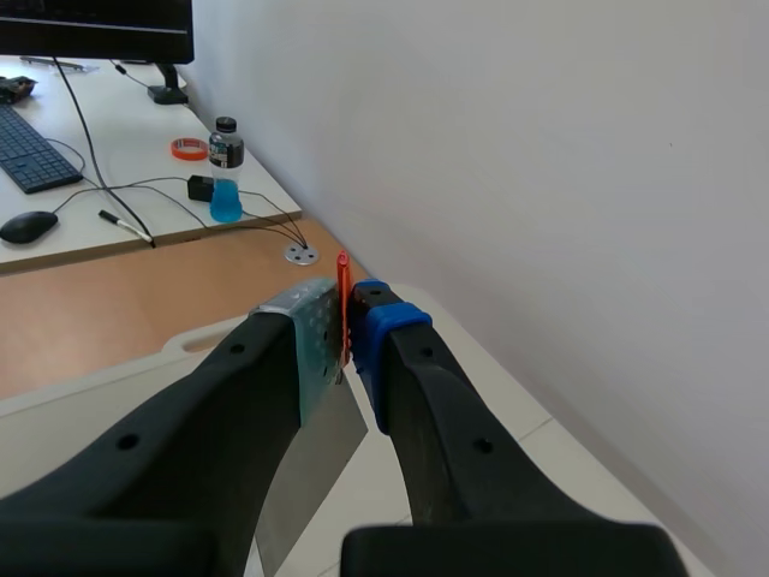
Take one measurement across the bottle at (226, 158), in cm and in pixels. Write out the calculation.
Physical span ≈ 22.7 cm
Edge pixels: (226, 117), (226, 221)
Span in pixels = 221 − 117 = 104 px
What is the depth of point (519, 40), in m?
0.602
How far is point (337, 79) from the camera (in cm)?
92.6
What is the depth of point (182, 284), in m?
0.877
